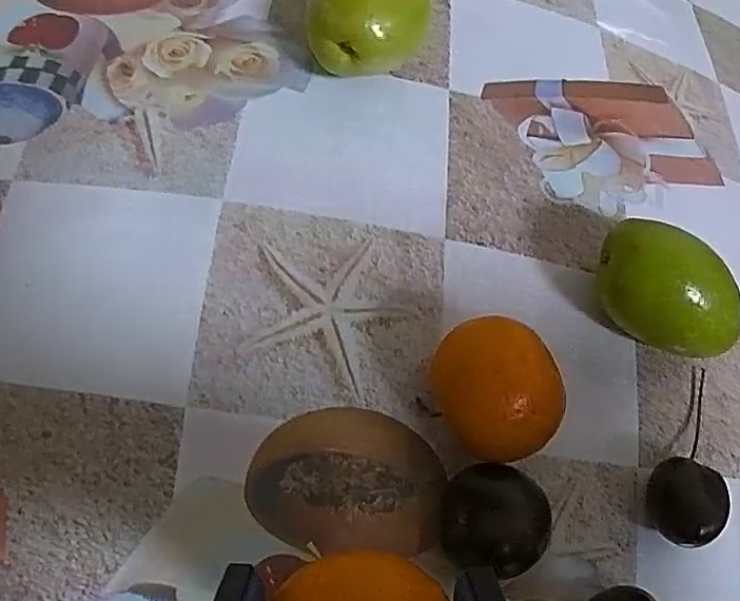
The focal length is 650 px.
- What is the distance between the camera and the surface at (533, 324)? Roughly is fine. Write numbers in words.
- eight inches
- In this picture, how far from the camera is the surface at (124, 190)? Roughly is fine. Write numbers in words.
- seven inches
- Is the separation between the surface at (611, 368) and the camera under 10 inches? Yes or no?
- yes
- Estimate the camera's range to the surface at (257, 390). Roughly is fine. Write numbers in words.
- six inches
